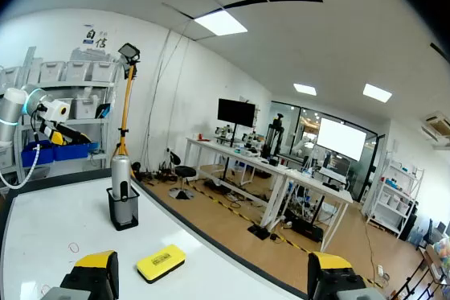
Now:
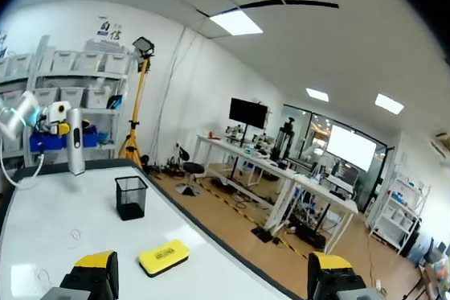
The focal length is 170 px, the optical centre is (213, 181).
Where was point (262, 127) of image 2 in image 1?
[251, 125]
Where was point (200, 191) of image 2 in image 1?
[194, 194]
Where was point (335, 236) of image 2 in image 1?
[332, 226]
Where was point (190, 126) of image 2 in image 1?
[180, 130]
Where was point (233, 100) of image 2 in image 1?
[220, 100]
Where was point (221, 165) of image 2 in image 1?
[212, 166]
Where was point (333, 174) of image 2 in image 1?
[325, 166]
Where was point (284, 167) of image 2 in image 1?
[276, 163]
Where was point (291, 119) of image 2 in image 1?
[279, 115]
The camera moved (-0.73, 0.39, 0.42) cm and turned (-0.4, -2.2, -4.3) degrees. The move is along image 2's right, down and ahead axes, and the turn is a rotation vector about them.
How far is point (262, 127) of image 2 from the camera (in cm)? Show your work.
In image 1: (251, 125)
Lens distortion: small
Without the rotation = (251, 125) rotated by (0.4, 2.2, 4.3) degrees = (262, 126)
Parallax in y = 126 − 127 = -1 px, too small to triangulate
Depth ≈ 233.0 cm
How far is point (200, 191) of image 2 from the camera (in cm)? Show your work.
In image 1: (194, 194)
Lens distortion: small
Without the rotation = (194, 194) rotated by (0.4, 2.2, 4.3) degrees = (200, 192)
Parallax in y = 192 − 191 = 1 px, too small to triangulate
Depth ≈ 246.6 cm
